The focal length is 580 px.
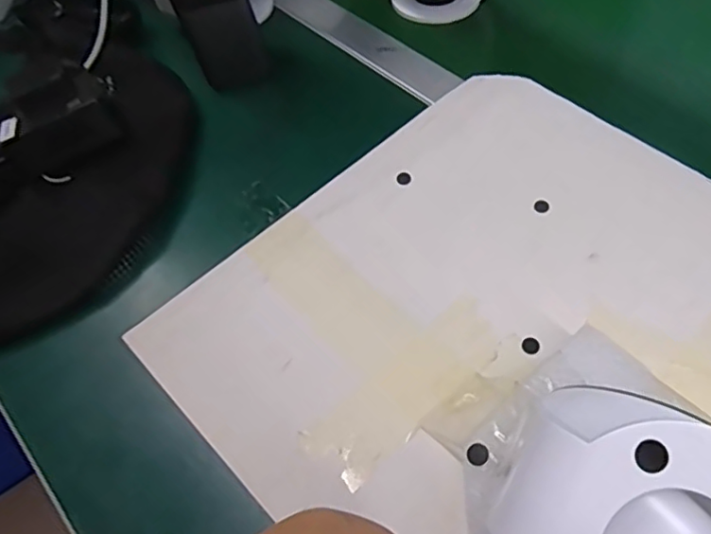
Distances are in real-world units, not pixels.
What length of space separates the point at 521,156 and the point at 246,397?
25.1 centimetres

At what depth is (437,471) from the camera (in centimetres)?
30.3

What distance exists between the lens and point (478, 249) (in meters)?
0.384

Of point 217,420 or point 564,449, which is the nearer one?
point 564,449

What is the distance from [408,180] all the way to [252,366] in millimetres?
169

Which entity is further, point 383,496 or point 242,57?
point 242,57

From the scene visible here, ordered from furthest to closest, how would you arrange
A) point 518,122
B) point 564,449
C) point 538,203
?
1. point 518,122
2. point 538,203
3. point 564,449

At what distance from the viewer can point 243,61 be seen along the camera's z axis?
513mm

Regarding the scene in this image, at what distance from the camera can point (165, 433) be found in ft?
1.169

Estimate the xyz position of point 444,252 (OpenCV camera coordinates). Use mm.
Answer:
(62, -10, 389)

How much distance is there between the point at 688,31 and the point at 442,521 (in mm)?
1233

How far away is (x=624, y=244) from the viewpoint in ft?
1.186

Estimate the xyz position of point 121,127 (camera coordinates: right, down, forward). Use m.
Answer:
(-0.169, -0.105, 0.470)

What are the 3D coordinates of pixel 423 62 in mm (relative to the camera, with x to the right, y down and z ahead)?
(64, -186, 522)

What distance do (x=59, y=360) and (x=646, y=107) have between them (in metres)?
1.287

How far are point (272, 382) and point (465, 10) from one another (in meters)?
0.400

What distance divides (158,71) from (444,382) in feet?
1.266

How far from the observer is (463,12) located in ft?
1.805

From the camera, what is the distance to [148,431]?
35.9 centimetres

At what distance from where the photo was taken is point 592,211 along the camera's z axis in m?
0.383

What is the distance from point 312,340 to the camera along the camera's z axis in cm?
36.5

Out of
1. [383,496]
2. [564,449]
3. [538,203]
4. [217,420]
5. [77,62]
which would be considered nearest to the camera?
[564,449]

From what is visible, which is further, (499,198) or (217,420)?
(499,198)
